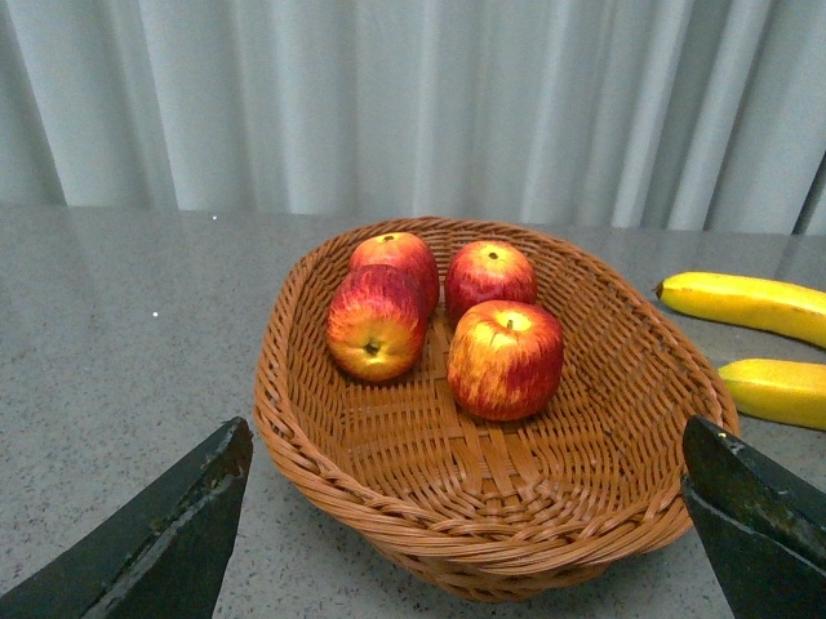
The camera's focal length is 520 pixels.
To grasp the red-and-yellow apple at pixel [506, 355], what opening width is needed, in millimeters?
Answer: roughly 65 millimeters
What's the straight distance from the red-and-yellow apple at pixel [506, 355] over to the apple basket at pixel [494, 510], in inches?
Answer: roughly 3 inches
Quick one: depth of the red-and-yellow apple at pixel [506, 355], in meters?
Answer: roughly 0.28 meters
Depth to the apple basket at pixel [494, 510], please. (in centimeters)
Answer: roughly 26 centimeters
